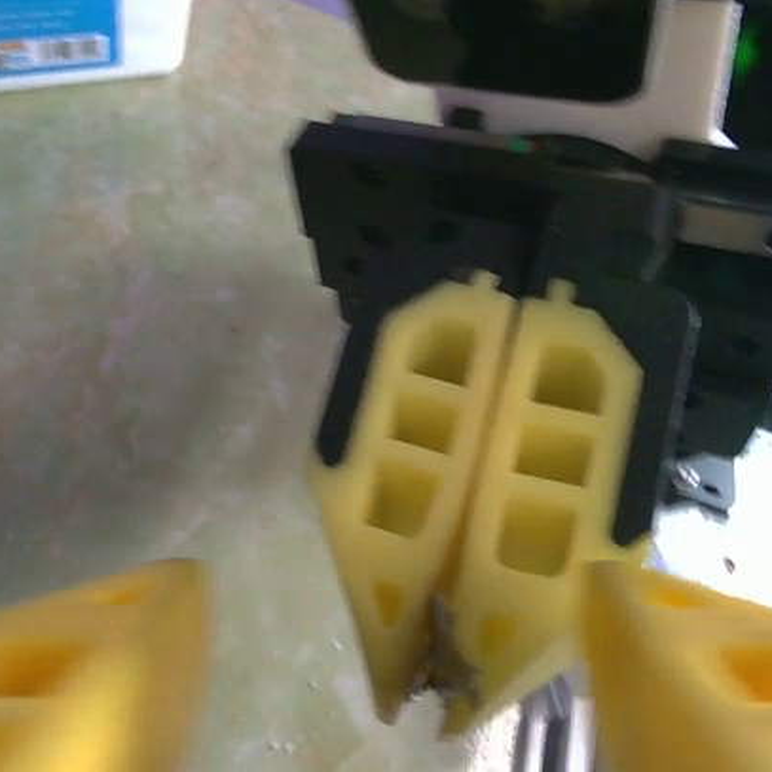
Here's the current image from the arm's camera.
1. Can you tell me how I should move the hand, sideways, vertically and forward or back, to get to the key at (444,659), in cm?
0.8 cm right, then 2.0 cm down, then 0.2 cm back
